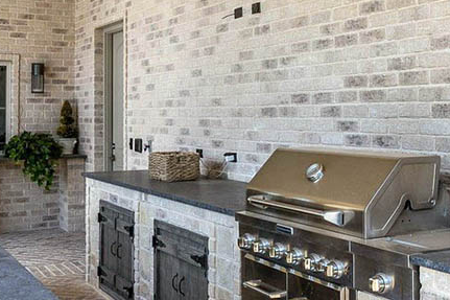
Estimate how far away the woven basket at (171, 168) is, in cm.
489.1
